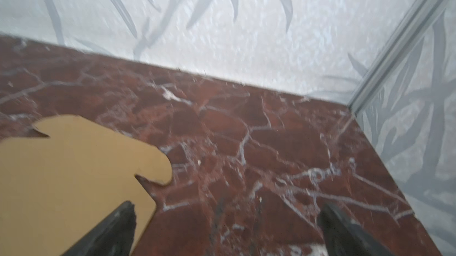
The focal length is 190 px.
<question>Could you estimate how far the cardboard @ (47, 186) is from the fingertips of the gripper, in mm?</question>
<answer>260 mm</answer>
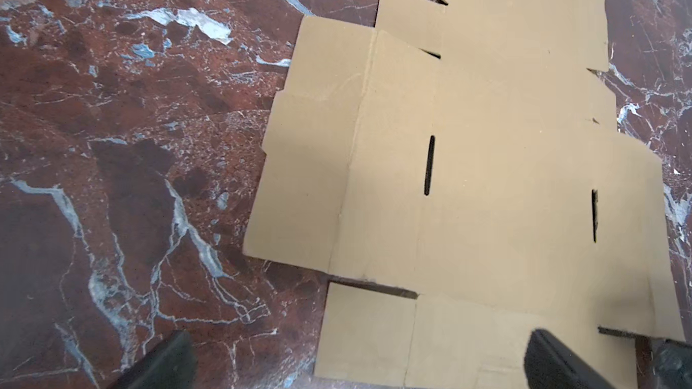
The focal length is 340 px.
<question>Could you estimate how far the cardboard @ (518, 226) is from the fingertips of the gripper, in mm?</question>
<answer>191 mm</answer>
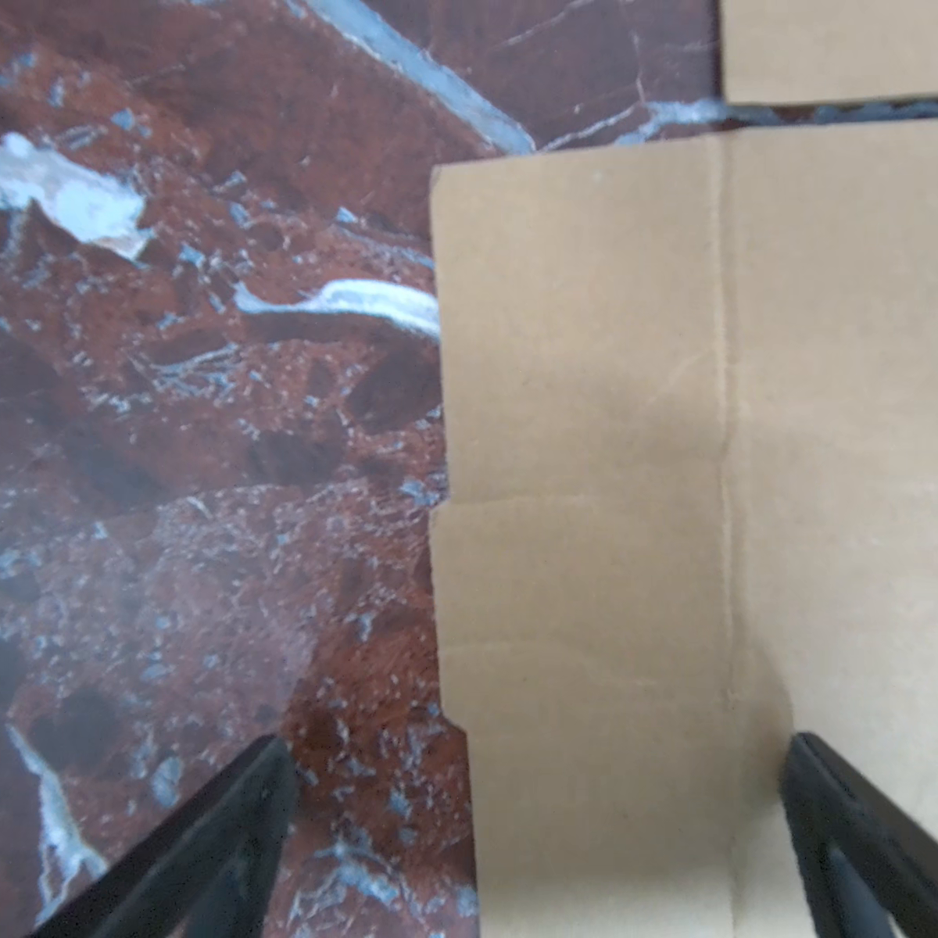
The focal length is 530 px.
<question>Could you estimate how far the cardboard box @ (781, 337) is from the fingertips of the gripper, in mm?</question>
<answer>84 mm</answer>
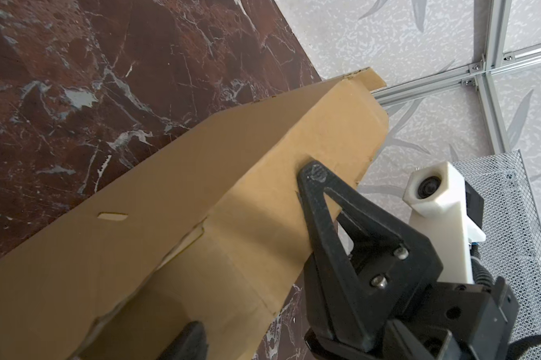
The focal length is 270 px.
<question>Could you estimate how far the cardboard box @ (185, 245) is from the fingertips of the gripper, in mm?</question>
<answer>49 mm</answer>
